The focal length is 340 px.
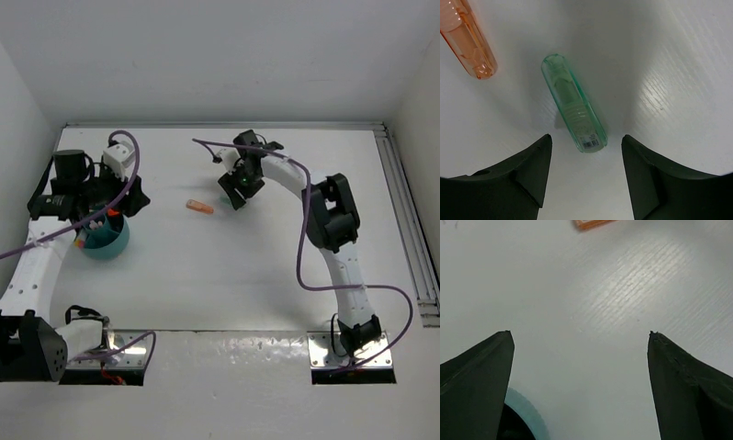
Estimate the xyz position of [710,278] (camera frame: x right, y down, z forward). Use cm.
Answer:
(14.0, -5.8, 37.7)

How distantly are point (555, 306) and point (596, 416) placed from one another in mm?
124

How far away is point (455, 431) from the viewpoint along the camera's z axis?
0.094 meters

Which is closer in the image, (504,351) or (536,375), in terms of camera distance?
(504,351)

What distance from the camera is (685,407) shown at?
0.092 m

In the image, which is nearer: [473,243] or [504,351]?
[504,351]

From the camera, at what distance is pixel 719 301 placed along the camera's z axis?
37.5 centimetres

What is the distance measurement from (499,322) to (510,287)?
0.040 m

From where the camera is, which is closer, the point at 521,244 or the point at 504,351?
the point at 504,351

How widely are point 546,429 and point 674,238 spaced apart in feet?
0.820

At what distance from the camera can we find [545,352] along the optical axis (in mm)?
365

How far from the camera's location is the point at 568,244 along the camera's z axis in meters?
0.374

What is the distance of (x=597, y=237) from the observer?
0.375 m

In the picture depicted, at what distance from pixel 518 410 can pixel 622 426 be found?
0.423ft

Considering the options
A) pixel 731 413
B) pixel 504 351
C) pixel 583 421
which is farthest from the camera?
pixel 583 421

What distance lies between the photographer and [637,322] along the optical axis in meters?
0.370

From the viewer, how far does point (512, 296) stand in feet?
1.207

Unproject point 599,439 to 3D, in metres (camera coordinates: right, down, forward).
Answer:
(0.014, 0.112, 0.361)

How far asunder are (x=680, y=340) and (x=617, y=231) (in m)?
0.140

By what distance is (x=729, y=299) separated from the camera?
1.232 feet

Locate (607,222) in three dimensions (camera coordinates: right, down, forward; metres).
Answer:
(0.024, -0.123, 0.377)

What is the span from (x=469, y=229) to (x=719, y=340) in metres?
0.304

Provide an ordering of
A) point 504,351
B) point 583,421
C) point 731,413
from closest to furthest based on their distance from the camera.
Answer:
point 731,413 → point 504,351 → point 583,421
